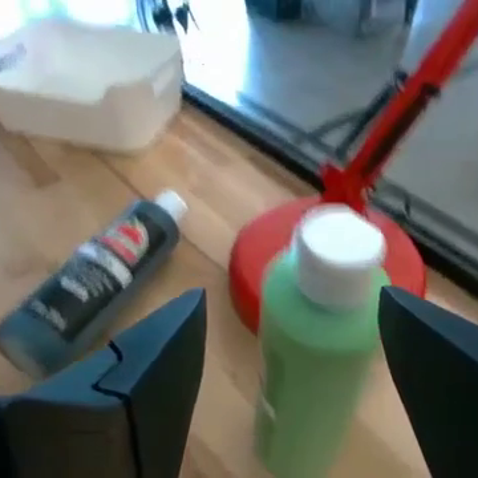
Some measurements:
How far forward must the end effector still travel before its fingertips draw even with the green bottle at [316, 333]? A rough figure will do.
3cm

